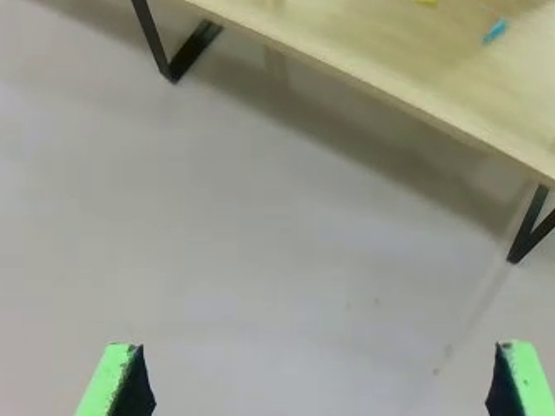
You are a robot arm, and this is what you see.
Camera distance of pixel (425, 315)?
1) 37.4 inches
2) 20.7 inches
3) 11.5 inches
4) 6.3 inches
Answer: 2)
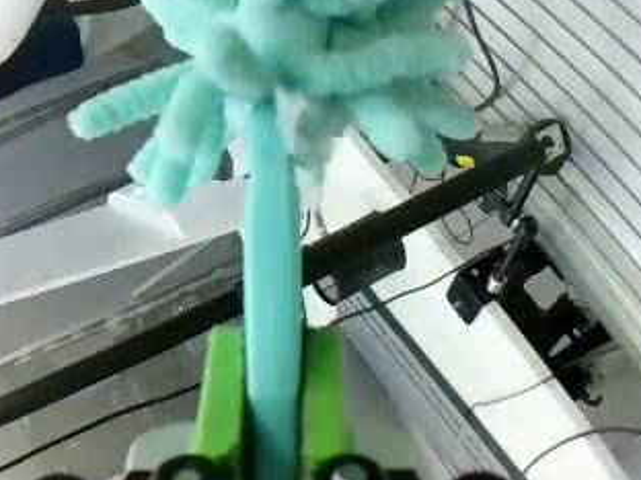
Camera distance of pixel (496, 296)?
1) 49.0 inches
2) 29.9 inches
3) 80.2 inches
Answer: 2)
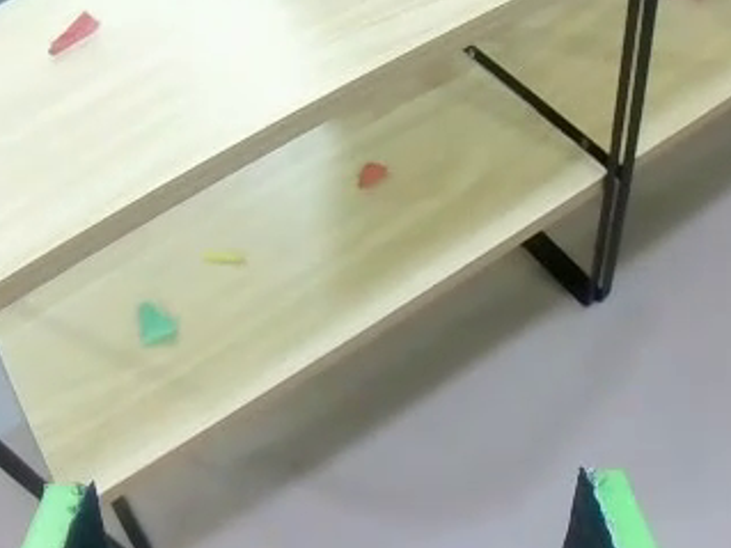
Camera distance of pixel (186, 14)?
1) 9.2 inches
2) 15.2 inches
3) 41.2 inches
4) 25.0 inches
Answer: 2)
